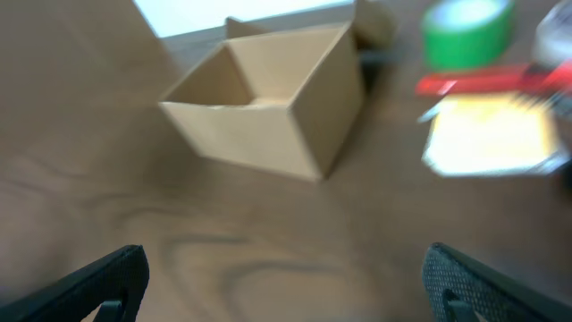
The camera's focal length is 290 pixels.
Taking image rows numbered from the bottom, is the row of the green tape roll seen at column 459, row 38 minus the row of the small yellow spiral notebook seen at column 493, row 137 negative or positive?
positive
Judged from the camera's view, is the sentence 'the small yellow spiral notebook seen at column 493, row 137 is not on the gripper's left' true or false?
true
